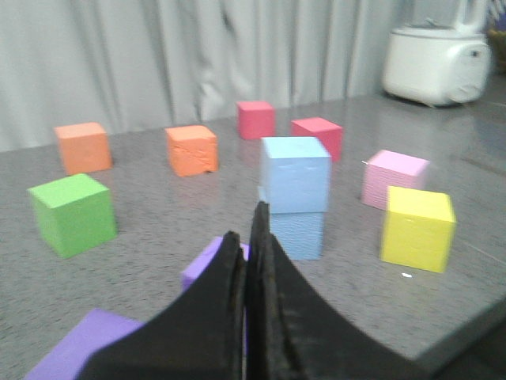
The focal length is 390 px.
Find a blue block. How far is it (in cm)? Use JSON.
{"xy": [294, 162], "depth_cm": 36.8}
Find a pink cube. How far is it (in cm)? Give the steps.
Pixel: (389, 168)
Endpoints: (364, 175), (423, 188)
Span in the image = sqrt((423 - 364)^2 + (188 - 175)^2) = 60 px
Actual span: about 8.2 cm
Distance from the camera = focal length * actual span / span in the image = 390 * 8.2 / 60 = 53.3 cm
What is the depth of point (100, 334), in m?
0.249
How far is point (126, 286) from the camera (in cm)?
37.5
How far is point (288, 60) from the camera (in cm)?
94.1
